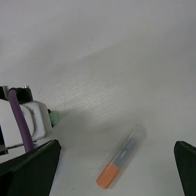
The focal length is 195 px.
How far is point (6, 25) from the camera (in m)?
0.410
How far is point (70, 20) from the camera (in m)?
0.377
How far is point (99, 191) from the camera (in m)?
0.343
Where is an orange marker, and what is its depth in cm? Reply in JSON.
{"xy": [120, 158], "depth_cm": 33.9}
